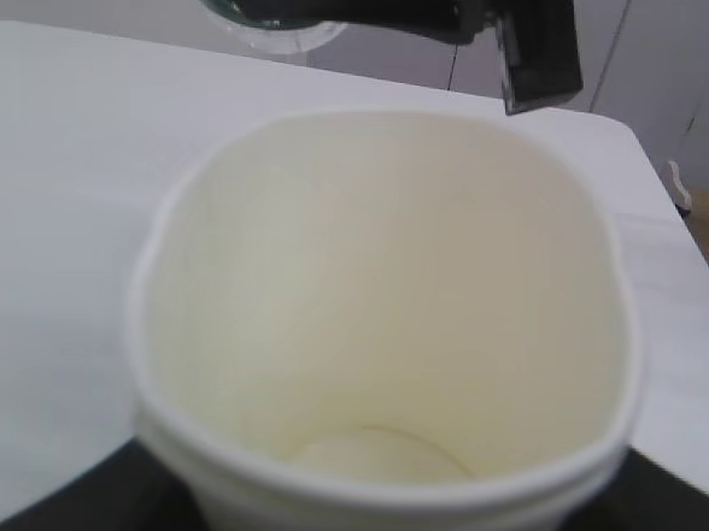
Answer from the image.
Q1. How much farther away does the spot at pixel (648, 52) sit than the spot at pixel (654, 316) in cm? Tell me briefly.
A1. Approximately 93.3 cm.

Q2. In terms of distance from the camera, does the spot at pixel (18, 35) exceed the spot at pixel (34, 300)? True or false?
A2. true

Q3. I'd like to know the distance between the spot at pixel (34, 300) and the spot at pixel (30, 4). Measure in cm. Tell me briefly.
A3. Around 45.3 cm.

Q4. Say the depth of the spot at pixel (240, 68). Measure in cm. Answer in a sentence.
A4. It's 48.9 cm away.

